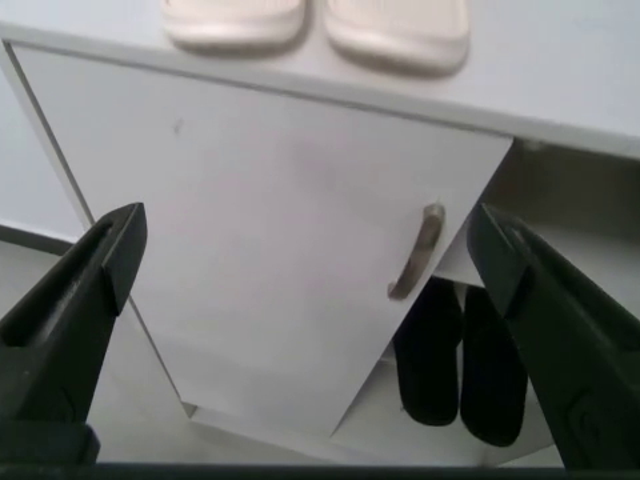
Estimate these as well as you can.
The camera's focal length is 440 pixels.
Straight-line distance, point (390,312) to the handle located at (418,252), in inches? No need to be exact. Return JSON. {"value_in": 4}
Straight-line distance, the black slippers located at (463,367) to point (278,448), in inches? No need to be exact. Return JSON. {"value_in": 19}
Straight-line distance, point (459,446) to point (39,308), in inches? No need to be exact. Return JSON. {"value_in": 34}
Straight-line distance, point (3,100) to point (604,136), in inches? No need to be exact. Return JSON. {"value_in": 33}
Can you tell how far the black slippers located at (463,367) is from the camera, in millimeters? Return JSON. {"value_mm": 635}
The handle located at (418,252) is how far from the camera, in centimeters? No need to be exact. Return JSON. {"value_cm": 30}
